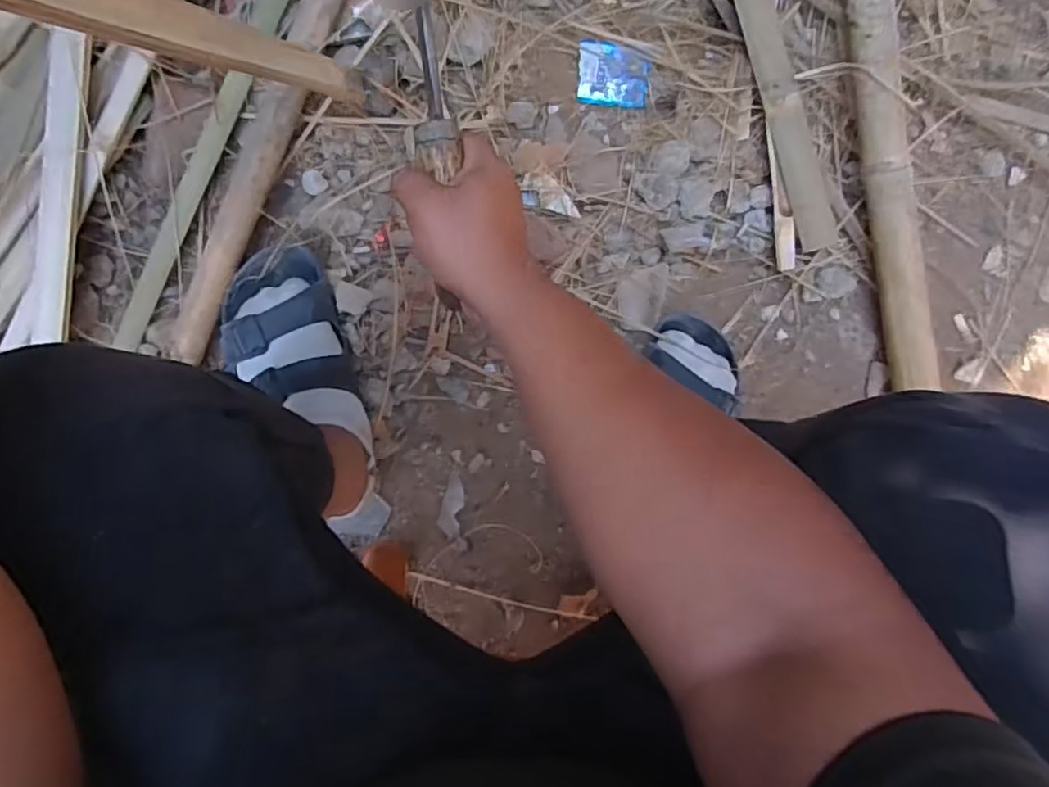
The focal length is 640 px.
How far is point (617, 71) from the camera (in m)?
0.657
